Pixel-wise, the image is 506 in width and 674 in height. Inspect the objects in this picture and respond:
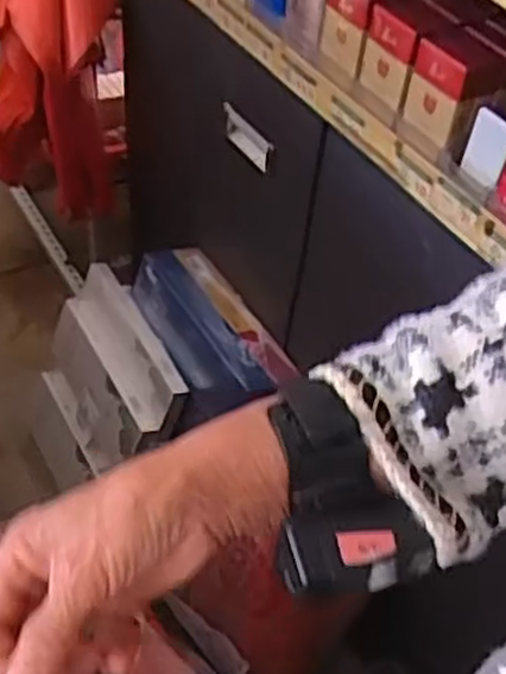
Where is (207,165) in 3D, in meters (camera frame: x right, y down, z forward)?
(-0.063, -0.219, 1.140)

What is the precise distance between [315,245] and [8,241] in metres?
1.087

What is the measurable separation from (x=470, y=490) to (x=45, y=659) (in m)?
0.196

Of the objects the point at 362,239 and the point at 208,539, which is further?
the point at 362,239

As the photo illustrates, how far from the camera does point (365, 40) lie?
0.801 metres

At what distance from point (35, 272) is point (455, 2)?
1.086 meters

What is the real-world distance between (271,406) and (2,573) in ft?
0.450

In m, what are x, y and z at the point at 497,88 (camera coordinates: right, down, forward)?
(0.195, -0.197, 0.741)

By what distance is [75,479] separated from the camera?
4.143 ft

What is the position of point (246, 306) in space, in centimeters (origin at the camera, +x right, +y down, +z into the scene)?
(-1.1, -3.6, 115.1)

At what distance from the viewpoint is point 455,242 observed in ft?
2.502

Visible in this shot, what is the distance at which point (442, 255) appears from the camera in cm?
78.5

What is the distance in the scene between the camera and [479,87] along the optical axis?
72.4 cm

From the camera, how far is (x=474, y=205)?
2.435 ft

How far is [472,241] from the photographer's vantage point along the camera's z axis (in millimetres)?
745

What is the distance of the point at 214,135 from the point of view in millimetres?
1093

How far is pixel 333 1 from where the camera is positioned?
82.4 centimetres

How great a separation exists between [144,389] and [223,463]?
0.810 m

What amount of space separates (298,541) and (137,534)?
0.215 feet
